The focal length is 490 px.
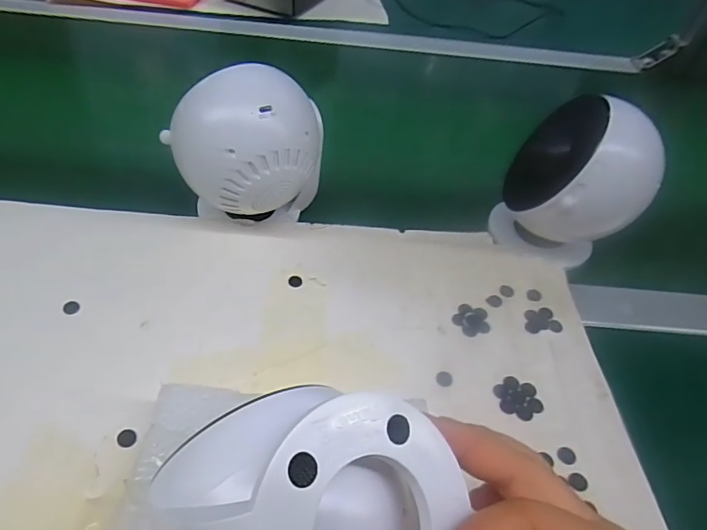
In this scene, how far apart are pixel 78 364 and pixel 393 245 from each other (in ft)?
0.798

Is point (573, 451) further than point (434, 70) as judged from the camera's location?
No

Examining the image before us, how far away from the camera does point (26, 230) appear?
35.0 cm

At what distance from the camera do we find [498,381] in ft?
1.085

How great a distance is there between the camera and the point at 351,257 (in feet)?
1.259

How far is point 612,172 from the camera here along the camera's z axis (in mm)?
359

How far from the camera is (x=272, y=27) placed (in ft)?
2.347

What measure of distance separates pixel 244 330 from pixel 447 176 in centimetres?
114.5

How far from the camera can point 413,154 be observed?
1.383 meters

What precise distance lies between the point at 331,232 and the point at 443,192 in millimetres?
1067

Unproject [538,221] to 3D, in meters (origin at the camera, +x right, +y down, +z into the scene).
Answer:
(0.138, -0.032, 0.382)

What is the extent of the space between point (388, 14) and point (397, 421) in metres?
0.709

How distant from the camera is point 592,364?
35.1cm

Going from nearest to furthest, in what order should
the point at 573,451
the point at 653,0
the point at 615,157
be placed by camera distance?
the point at 573,451 < the point at 615,157 < the point at 653,0

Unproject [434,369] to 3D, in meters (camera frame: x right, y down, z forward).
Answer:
(0.054, 0.071, 0.332)

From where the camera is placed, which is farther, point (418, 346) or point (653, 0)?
point (653, 0)

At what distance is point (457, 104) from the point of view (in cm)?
128.5

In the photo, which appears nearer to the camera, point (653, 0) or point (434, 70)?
point (653, 0)

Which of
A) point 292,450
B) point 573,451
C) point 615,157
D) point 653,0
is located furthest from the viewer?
point 653,0

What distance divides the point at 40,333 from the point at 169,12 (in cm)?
55.6

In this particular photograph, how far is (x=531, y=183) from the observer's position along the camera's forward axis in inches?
15.51

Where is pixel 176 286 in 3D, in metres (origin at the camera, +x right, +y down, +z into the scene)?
(-0.128, 0.015, 0.342)

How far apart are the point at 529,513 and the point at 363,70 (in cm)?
123.5
